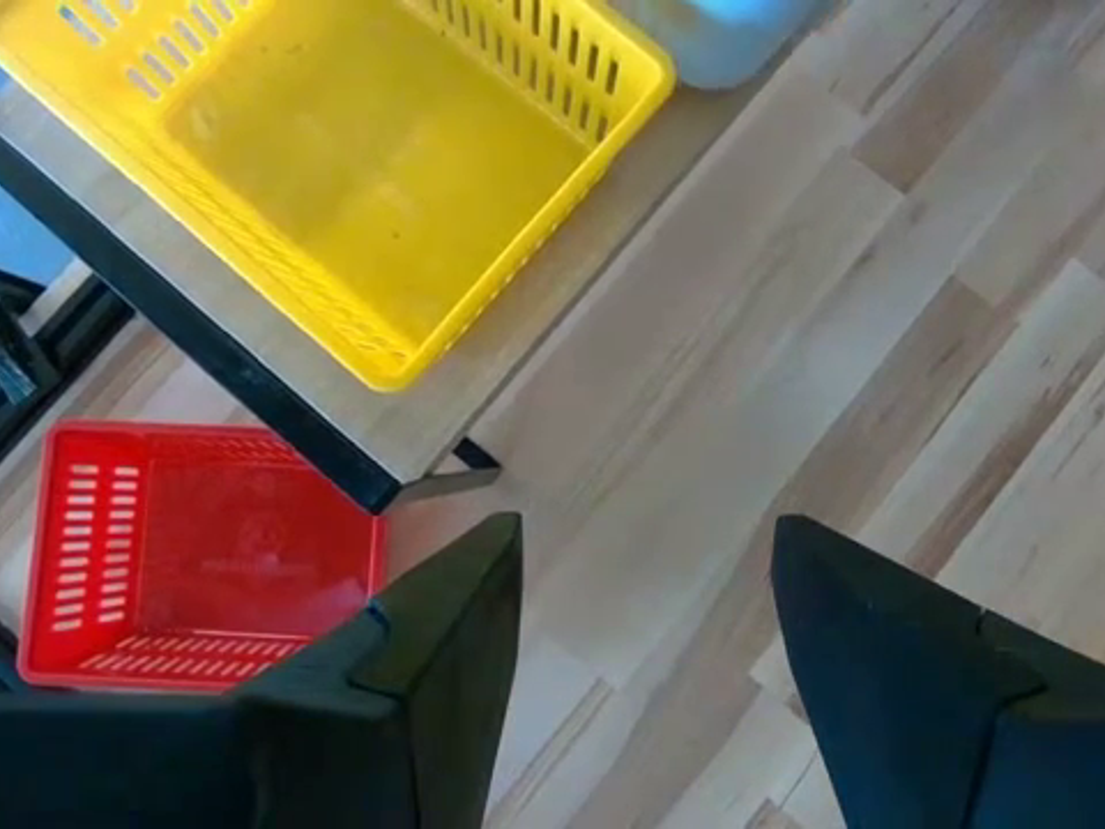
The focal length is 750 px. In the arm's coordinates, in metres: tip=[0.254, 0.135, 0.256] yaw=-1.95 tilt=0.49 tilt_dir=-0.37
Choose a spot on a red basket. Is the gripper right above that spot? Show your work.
Red basket: pixel (199, 553)
Going straight down, the gripper lands at: (620, 534)
Error right in the image ~ -0.215 m
Error up in the image ~ -0.009 m
Image right, in the arm's axes = (cos(yaw), sin(yaw)) = (cos(-1.95), sin(-1.95)) = (-0.370, -0.929)
Image up, in the arm's axes = (-sin(yaw), cos(yaw)) = (0.929, -0.370)
Move = error right * image right + error up * image up = -0.215 * (-0.370, -0.929) + (-0.009) * (0.929, -0.370) = (0.071, 0.203) m
Target = tip + move = (0.254, 0.135) + (0.071, 0.203) = (0.325, 0.338) m
Distance to move = sqrt(0.071**2 + 0.203**2) = 0.215 m
Lined up (within 0.02 m)? 0.215 >= 0.02, so no
